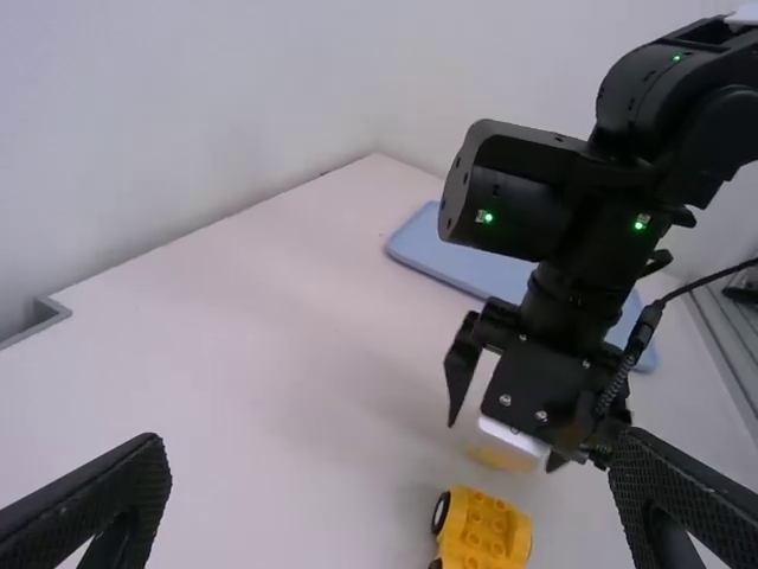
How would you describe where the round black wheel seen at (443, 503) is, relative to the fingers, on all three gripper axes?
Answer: right 3.6 centimetres; down 19.4 centimetres; forward 14.6 centimetres
